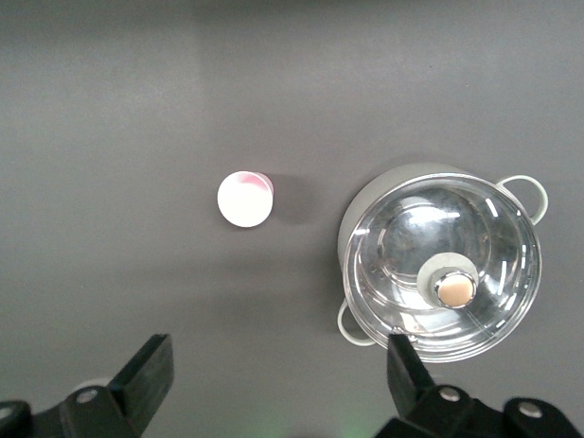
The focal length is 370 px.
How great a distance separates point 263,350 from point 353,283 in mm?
257

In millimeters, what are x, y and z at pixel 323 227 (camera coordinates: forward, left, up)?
(587, -50, -14)

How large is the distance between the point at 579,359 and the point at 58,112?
3.084 feet

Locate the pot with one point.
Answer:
[441, 273]

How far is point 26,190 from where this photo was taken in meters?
0.62

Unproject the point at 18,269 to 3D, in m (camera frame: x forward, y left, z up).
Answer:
(0.647, 0.483, -0.089)

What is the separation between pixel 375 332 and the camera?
0.47m

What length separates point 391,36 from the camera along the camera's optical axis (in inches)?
20.49

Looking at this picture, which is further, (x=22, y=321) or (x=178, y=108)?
(x=22, y=321)

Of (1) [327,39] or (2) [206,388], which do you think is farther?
(2) [206,388]

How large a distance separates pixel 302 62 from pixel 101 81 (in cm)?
31.3

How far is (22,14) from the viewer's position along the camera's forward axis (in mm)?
558

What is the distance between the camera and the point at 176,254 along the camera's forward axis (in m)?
0.62

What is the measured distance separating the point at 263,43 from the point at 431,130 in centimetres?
28.0

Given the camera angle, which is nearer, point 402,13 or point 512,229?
point 512,229

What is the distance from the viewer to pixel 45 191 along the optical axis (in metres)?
0.61

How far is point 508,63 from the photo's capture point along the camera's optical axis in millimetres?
514

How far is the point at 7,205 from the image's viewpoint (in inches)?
24.57
